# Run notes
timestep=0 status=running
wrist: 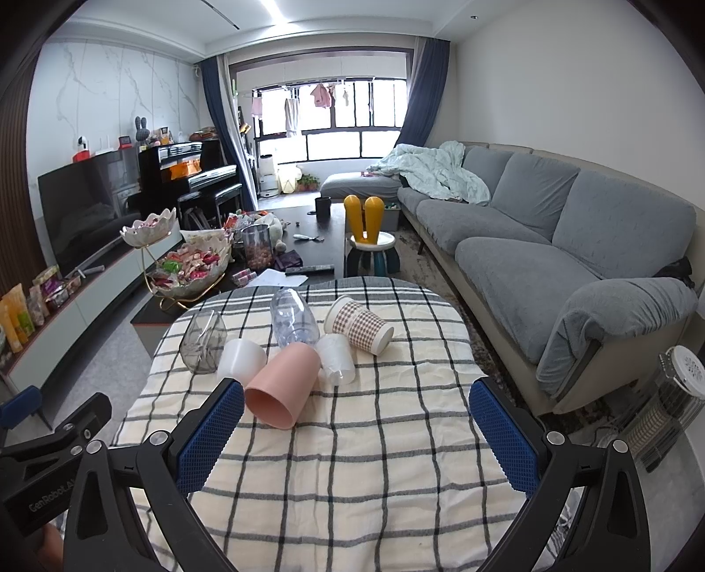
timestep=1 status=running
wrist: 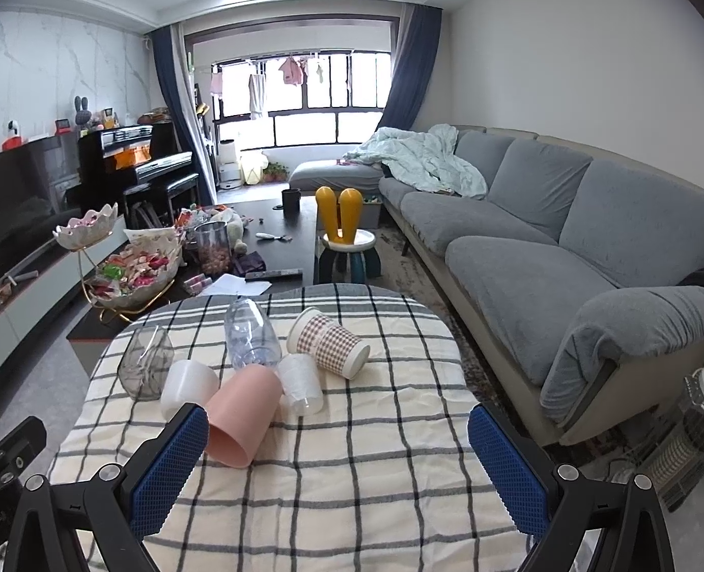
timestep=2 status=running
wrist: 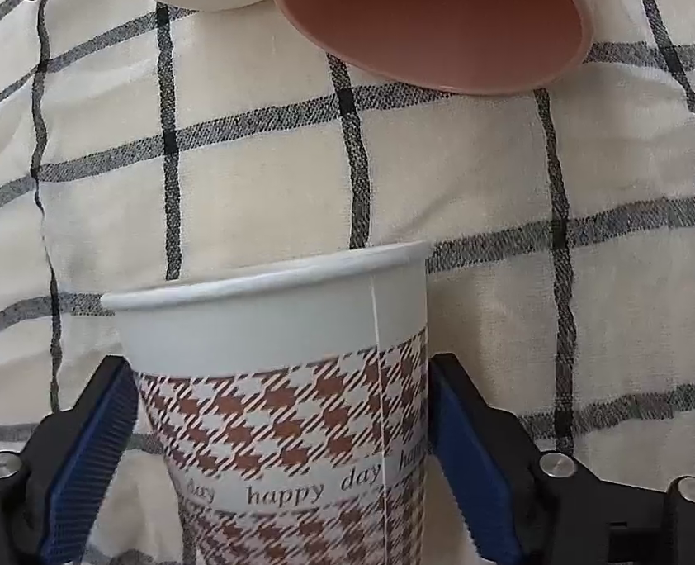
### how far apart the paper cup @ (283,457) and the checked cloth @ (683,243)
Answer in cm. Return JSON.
{"estimate_cm": 11.9}

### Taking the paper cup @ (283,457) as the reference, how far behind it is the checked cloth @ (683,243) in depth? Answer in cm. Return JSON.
{"estimate_cm": 4.0}

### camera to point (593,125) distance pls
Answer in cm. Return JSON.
{"estimate_cm": 12.6}

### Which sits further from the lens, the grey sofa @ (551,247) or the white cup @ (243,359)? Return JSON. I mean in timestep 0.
{"estimate": "grey sofa"}

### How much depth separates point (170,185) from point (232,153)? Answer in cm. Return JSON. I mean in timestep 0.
{"estimate_cm": 95.8}

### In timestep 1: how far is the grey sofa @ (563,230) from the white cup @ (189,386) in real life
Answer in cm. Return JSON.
{"estimate_cm": 150.0}

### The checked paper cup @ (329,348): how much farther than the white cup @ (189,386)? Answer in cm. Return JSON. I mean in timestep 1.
{"estimate_cm": 7.6}

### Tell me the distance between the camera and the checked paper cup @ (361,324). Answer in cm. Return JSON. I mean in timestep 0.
{"estimate_cm": 39.8}

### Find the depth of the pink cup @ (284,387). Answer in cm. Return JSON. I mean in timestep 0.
{"estimate_cm": 29.0}

